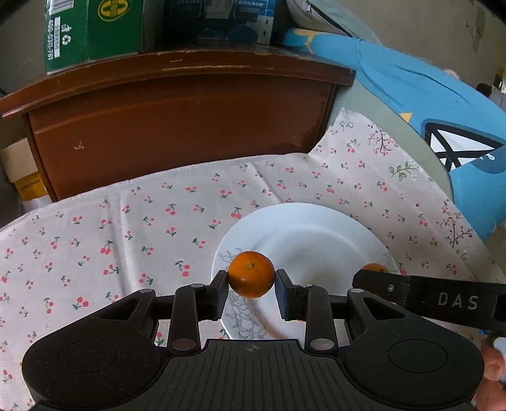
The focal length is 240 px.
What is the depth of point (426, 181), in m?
0.240
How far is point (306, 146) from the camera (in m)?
0.391
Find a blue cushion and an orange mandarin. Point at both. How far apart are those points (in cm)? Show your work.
Blue cushion: at (426, 104), depth ≈ 21.3 cm
Orange mandarin: at (251, 273), depth ≈ 13.8 cm
Offset in the image plane ≈ 28.2 cm
Depth offset = 21.3 − 13.8 = 7.5 cm
Distance = √(offset in the image plane² + depth offset²) = √(28.2² + 7.5²) = 29.2 cm
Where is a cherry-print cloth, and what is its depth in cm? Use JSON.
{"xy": [126, 228], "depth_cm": 23.4}
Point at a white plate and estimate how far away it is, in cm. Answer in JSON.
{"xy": [303, 228], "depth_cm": 26.7}
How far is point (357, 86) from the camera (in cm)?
30.7
